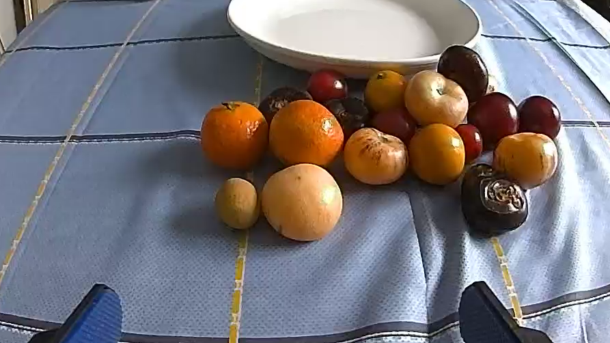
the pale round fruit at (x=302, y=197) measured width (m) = 0.043
